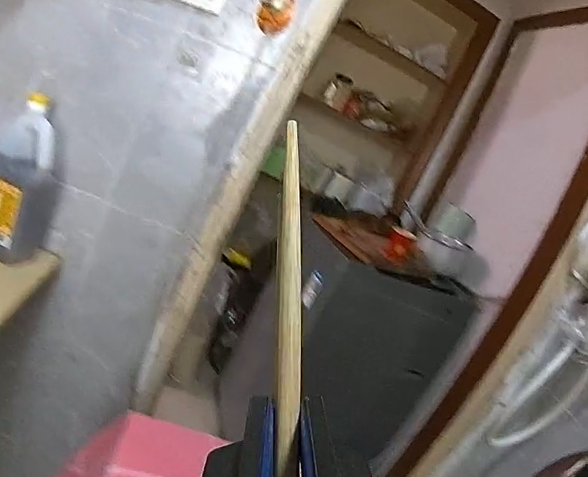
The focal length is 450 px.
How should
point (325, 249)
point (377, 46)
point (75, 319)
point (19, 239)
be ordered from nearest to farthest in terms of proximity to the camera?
point (19, 239) → point (75, 319) → point (325, 249) → point (377, 46)

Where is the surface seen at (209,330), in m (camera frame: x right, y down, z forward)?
(-0.335, 0.363, 1.728)

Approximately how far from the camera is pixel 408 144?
2071 mm

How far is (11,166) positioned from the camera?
554 millimetres

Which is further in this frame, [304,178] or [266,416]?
[304,178]

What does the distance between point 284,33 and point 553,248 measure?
2.413 ft

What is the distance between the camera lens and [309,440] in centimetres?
9.4

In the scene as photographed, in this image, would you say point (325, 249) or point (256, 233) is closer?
point (325, 249)

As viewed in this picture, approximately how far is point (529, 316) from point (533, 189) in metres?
0.59

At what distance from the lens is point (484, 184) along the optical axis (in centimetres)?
159.6

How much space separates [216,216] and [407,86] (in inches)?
65.13

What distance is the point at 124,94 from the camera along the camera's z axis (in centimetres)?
63.5

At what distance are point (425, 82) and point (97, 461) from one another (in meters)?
2.09

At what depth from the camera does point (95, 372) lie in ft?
2.48

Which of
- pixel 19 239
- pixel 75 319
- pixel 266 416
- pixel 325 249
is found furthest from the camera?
pixel 325 249

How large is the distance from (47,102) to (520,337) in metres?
1.02

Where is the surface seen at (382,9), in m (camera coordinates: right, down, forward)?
(0.421, -1.105, 1.914)

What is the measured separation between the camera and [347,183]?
2003mm

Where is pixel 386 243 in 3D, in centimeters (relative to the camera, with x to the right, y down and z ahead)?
(27.9, 1.3, 134.0)

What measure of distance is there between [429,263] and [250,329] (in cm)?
69.5

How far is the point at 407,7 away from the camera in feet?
6.32

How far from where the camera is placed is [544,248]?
0.93 m

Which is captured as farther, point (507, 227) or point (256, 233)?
point (256, 233)
